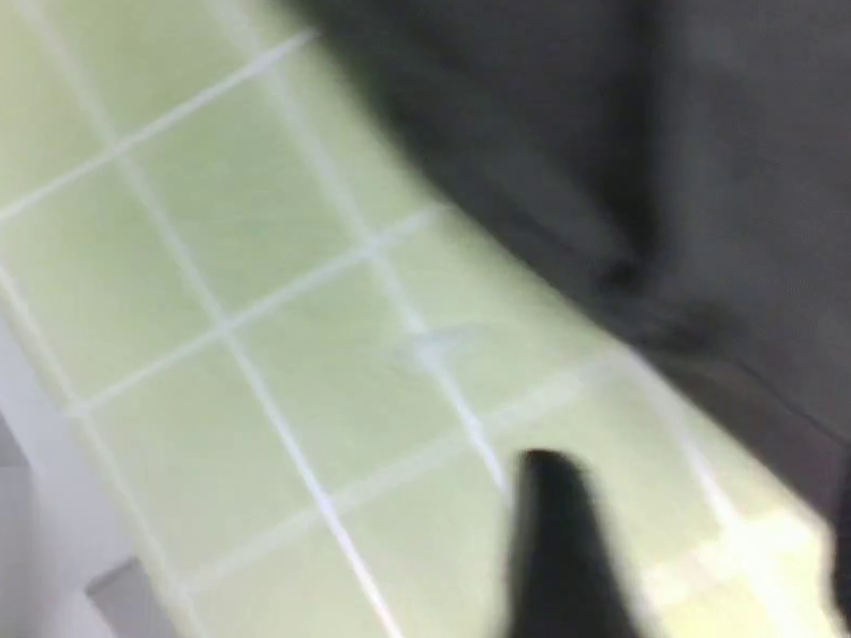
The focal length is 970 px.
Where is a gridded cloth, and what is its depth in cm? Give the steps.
Location: (310, 360)
Endpoints: (87, 448), (389, 150)
Apparent size = √((389 - 87)² + (448 - 150)²) = 424 px
Real size ≈ 10.1 cm
Distance = focal length × real size / apparent size = 970 × 10.1 / 424 = 23.1 cm
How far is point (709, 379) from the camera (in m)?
0.215
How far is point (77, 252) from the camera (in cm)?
23.1
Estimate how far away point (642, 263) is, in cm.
21.0
